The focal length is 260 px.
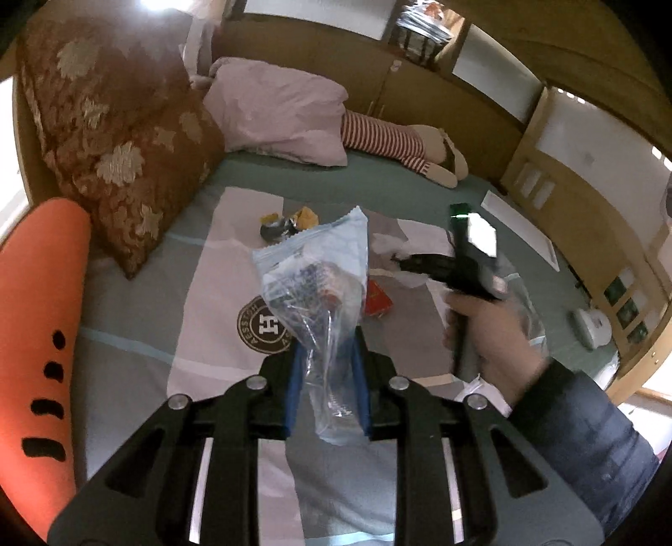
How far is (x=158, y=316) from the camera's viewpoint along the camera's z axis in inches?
10.78

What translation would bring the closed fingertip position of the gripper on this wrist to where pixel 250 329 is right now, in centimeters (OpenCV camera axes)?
(-9.4, 3.9, 17.8)

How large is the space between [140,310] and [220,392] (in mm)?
152

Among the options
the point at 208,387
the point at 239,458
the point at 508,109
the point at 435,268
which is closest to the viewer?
the point at 239,458

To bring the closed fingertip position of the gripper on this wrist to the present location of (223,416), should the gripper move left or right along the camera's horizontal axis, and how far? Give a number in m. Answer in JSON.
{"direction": "left", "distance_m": 0.030}

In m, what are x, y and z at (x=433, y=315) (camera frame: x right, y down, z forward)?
(0.186, 0.078, 0.413)

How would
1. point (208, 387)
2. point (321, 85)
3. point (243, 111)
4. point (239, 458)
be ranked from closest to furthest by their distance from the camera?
point (239, 458), point (208, 387), point (243, 111), point (321, 85)

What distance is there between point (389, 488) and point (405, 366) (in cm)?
17.2

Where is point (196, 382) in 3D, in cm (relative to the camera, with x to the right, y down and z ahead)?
(-14.1, 12.3, 23.7)

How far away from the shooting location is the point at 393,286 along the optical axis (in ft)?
1.440

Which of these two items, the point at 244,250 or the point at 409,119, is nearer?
the point at 244,250

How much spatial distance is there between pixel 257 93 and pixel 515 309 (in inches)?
36.68

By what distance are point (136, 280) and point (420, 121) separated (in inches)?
56.16

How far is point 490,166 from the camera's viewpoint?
1366 millimetres

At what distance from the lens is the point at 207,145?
44.3 cm

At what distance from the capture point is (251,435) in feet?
0.200

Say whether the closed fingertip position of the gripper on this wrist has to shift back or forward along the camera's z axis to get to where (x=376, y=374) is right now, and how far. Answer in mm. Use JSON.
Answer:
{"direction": "back", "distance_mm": 45}

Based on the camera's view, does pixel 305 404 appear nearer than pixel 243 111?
Yes

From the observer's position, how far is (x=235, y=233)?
0.417 m

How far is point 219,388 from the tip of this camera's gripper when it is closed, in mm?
186

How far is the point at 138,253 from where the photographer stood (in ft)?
0.975

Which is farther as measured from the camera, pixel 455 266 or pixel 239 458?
pixel 455 266

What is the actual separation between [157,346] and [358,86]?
130.4cm

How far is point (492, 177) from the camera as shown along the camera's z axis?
1.427m

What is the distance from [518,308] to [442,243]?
0.261 meters

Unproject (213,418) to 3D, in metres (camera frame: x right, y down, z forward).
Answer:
(-0.035, 0.047, 0.066)

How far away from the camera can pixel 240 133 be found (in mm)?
614
